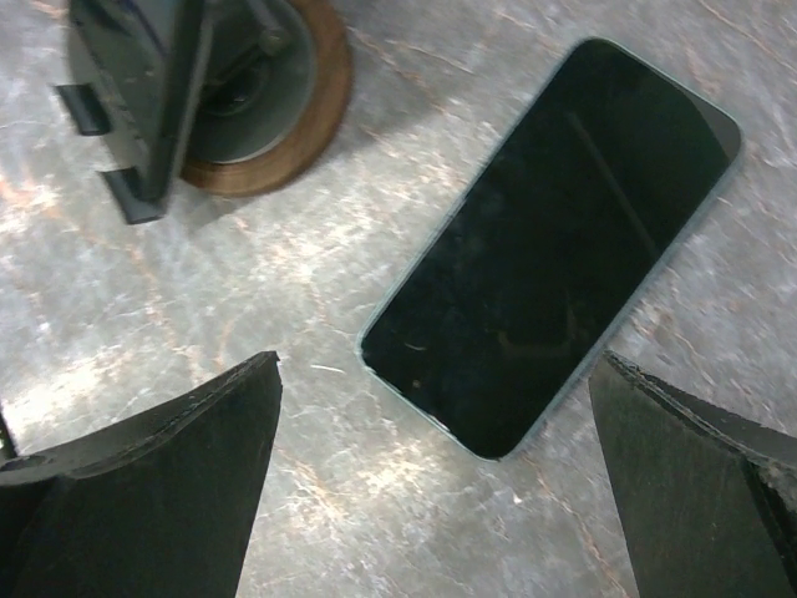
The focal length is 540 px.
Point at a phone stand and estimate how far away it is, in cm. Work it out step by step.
Pixel: (243, 75)
Opposite edges: (69, 112), (343, 112)
Apparent size = 343 − 69 = 274 px
True size ≈ 10.9 cm
Depth = focal length × true size ÷ apparent size = 540 × 10.9 ÷ 274 = 21.5 cm
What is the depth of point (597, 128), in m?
0.189
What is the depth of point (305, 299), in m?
0.214
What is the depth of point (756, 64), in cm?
18.5
